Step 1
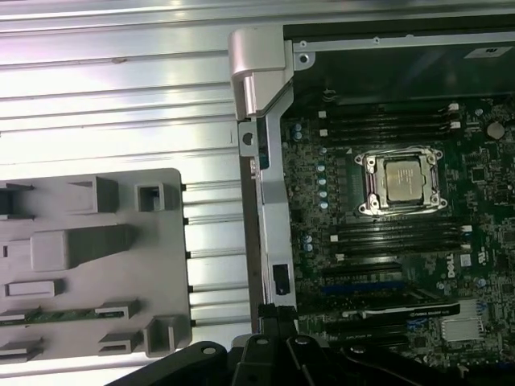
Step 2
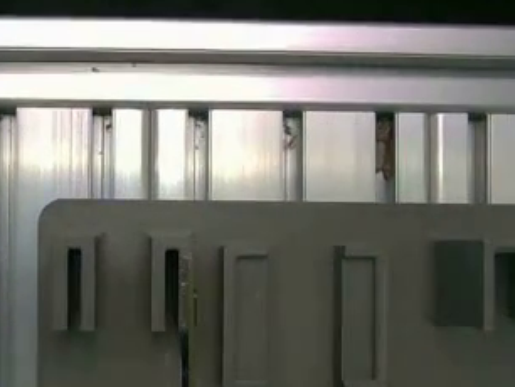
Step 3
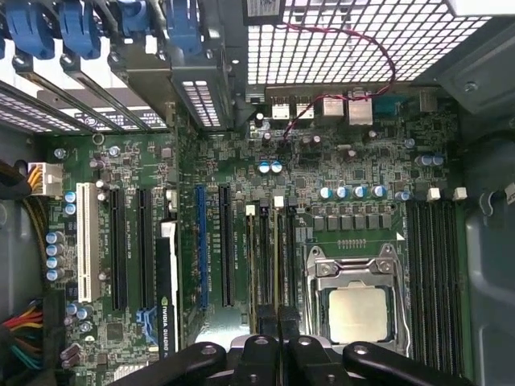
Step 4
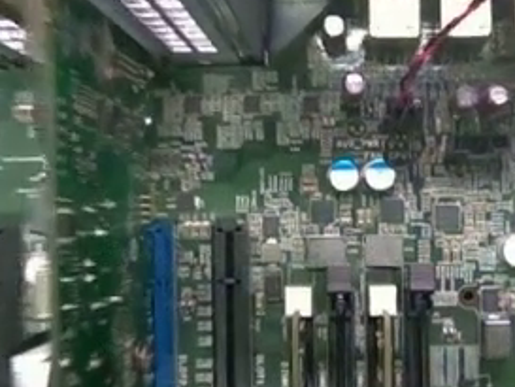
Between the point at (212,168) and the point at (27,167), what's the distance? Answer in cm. about 5.0 cm
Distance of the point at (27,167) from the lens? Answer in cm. about 21.1 cm
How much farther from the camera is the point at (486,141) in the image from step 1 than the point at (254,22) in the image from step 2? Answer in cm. 7.8 cm
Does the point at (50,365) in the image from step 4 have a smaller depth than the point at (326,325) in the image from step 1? yes
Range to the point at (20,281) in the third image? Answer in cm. about 21.7 cm
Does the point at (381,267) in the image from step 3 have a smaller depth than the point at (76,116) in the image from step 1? yes
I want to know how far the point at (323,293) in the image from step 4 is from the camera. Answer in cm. about 19.6 cm
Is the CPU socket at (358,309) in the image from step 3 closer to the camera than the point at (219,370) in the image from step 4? no
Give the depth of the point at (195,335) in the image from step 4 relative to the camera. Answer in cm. about 20.4 cm
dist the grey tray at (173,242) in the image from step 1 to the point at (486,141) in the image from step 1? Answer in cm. about 38.1 cm
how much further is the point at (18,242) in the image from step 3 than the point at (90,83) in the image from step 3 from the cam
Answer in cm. about 6.5 cm
